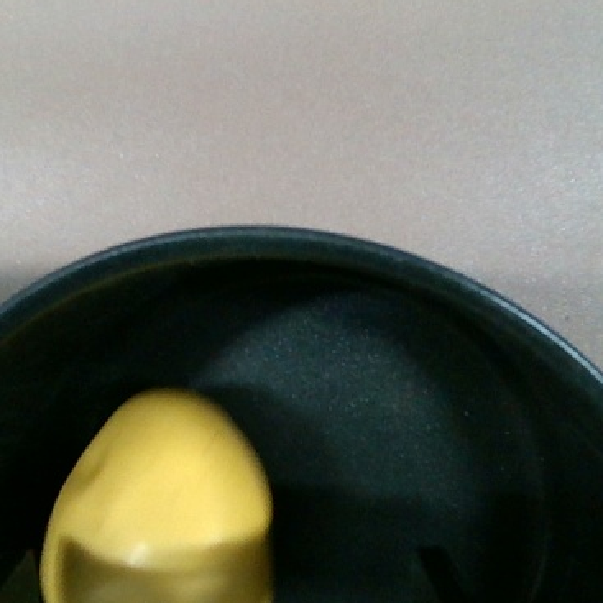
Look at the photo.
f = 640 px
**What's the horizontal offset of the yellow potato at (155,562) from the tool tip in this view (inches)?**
It's 0.6 in left.

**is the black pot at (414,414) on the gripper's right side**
Yes.

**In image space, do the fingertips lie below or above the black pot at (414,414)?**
The fingertips appear below the black pot at (414,414) in the picture.

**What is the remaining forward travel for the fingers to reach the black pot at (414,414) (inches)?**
That'd be 1.2 in.

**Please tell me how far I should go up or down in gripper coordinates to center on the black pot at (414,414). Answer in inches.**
Shift 1.2 in up.

